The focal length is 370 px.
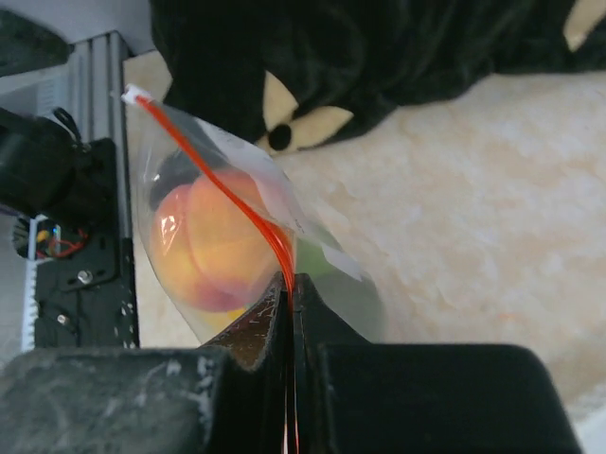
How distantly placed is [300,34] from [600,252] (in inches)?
13.64

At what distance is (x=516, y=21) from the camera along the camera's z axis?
0.362 metres

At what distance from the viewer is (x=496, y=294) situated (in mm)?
341

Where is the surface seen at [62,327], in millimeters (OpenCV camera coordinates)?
(-259, 105, 395)

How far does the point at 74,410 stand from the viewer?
0.031 metres

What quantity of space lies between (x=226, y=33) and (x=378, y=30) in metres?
0.142

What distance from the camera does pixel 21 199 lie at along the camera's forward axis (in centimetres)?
32.8

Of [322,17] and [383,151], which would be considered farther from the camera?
[383,151]

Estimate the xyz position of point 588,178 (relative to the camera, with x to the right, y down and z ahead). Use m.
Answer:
(0.286, -0.052, 0.367)

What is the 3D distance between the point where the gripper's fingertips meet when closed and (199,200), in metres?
0.055

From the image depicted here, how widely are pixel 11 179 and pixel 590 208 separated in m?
0.532

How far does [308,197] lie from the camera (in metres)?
0.412

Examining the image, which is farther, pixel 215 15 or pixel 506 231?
pixel 506 231

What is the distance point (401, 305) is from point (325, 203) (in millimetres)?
133

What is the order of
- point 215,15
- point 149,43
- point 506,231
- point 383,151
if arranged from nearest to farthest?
point 215,15 → point 506,231 → point 383,151 → point 149,43

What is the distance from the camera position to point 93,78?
0.541 m

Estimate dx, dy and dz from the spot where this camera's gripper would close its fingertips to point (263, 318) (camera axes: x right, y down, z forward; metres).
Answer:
(-0.006, 0.003, -0.053)

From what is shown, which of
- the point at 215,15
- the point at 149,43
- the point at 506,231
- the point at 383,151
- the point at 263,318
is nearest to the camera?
the point at 263,318

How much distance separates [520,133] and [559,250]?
0.133 m

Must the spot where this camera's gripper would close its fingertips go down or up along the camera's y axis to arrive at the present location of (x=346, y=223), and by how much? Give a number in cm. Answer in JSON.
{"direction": "up", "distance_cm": 2.7}

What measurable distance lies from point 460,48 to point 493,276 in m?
0.232

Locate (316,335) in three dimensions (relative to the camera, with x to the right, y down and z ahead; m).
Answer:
(0.003, 0.024, 0.085)

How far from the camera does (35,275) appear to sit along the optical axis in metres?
0.430

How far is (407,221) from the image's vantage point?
0.382 m

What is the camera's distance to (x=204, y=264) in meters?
0.167

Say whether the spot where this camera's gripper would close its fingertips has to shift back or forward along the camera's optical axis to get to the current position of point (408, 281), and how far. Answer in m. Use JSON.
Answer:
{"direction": "forward", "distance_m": 0.210}
